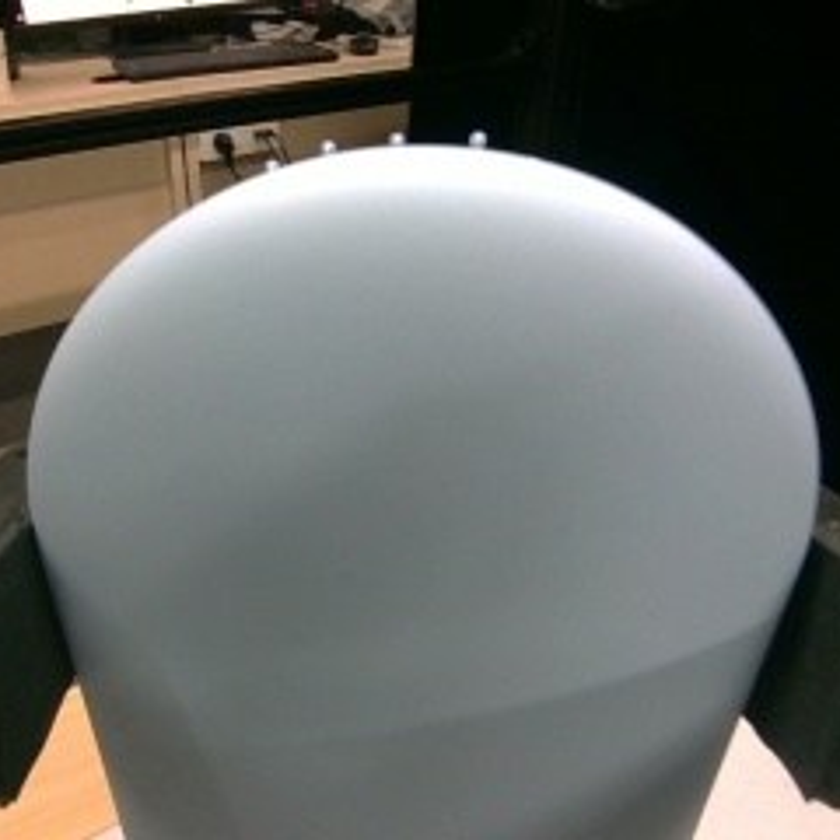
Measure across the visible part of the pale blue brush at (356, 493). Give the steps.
Actual span ≈ 7.6 cm
Endpoints: (29, 493), (817, 493)
Apparent span = 817 - 29 = 788 px
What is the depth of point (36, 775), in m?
0.38
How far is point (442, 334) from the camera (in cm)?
6.4
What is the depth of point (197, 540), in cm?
6.8
